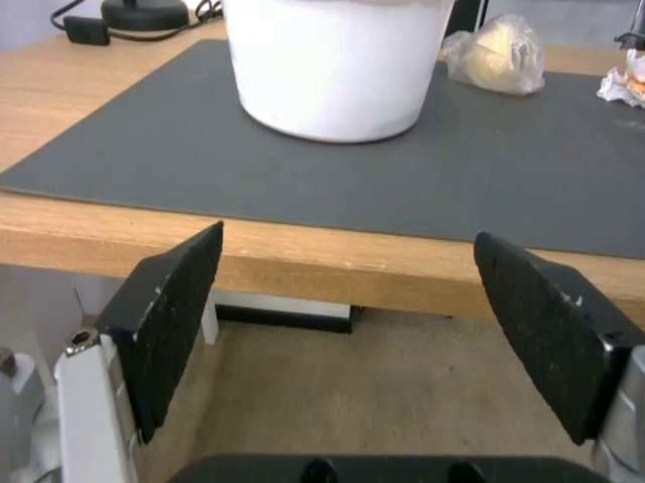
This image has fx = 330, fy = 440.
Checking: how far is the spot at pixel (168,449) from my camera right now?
Looks like 89.3 cm.
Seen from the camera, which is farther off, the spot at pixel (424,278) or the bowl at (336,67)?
The bowl at (336,67), it's more distant.
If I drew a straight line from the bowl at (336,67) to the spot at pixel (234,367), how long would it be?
97.0 cm
